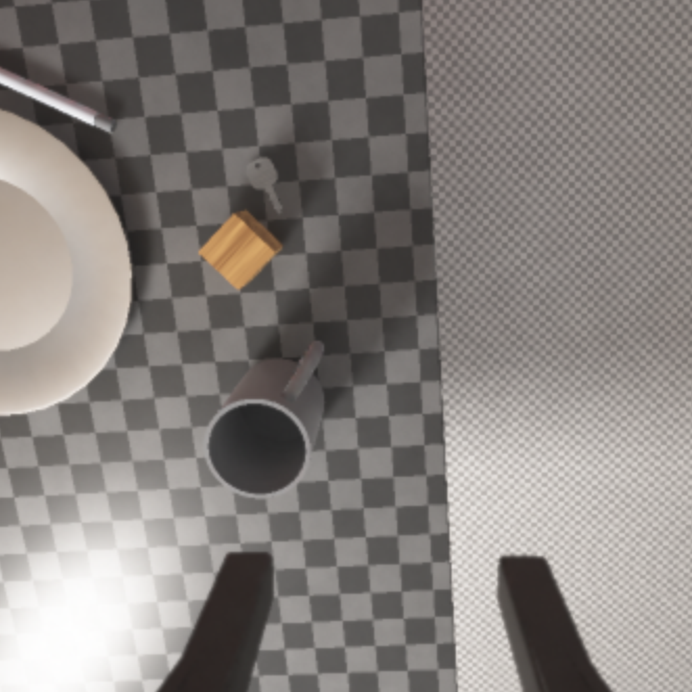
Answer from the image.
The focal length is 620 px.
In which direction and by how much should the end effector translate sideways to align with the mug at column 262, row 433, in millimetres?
About 97 mm left, I think.
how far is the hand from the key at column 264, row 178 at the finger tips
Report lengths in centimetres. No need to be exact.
Close to 38 cm.
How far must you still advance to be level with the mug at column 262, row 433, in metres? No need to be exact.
0.36 m forward.
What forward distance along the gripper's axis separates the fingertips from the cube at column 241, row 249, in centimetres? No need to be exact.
Approx. 32 cm.
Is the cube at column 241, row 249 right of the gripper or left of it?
Left, no doubt.
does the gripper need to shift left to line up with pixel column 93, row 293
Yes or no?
yes
